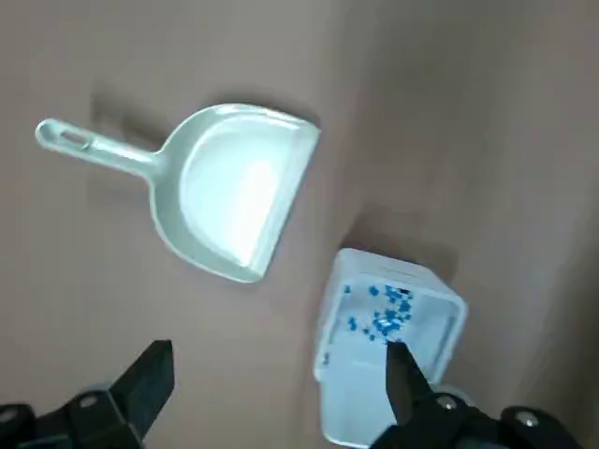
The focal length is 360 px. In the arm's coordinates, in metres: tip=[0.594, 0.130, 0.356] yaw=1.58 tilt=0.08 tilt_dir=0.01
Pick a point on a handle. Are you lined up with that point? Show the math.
Handle: at (59, 136)
Spot straight below the gripper: (299, 213)
Gap right in the picture ≈ -0.271 m
Gap up in the picture ≈ 0.104 m
Picture right, in the arm's axes = (cos(yaw), sin(yaw)) = (cos(1.58), sin(1.58)) = (-0.009, 1.000)
Picture up, in the arm's axes = (-sin(yaw), cos(yaw)) = (-1.000, -0.009)
Move = gap right × picture right + gap up × picture up = -0.271 × (-0.009, 1.000) + 0.104 × (-1.000, -0.009) = (-0.102, -0.272) m
New position = tip + move = (0.594, 0.130) + (-0.102, -0.272) = (0.492, -0.142) m
Length of the move = √((-0.102)² + (-0.272)²) = 0.290 m
Lined up (within 0.02 m)? 0.290 ≥ 0.02, so no
